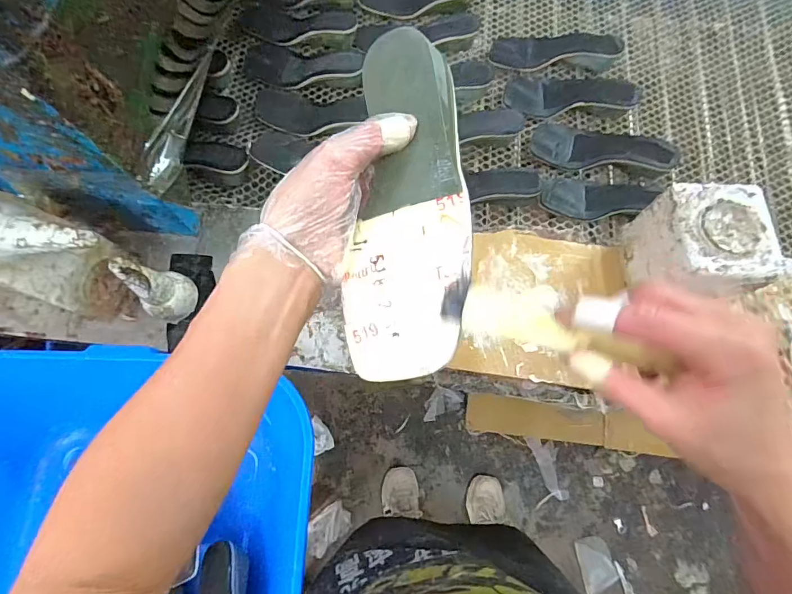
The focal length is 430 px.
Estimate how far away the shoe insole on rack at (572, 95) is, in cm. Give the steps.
Edge pixels: (503, 97), (639, 98)
True size ≈ 23.0 cm
Apparent size = sqrt((639 - 503)^2 + (98 - 97)^2) = 136 px
Depth = focal length * true size / apparent size = 430 * 23.0 / 136 = 72.7 cm
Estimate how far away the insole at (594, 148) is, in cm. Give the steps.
Edge pixels: (529, 142), (677, 163)
True size ≈ 24.3 cm
Apparent size = sqrt((677 - 529)^2 + (163 - 142)^2) = 149 px
Depth = focal length * true size / apparent size = 430 * 24.3 / 149 = 70.1 cm
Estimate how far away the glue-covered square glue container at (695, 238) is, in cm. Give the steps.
Edge pixels: (623, 253), (791, 258)
True size ≈ 19.8 cm
Apparent size = sqrt((791 - 623)^2 + (258 - 253)^2) = 168 px
Depth = focal length * true size / apparent size = 430 * 19.8 / 168 = 50.7 cm
